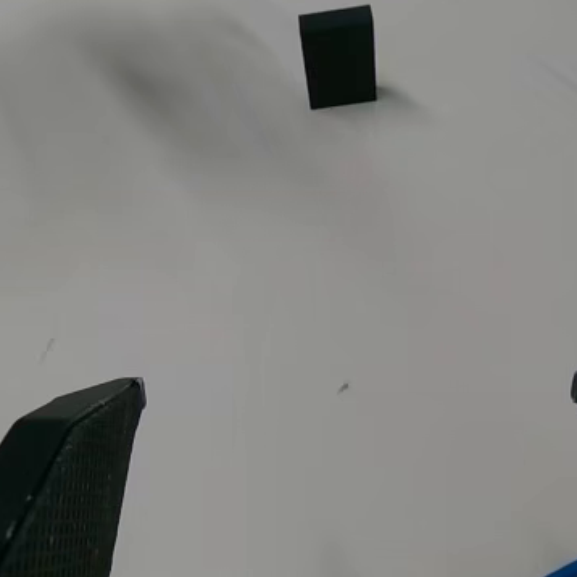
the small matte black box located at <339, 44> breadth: 1.6 inches.
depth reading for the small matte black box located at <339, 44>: 14.4 inches.
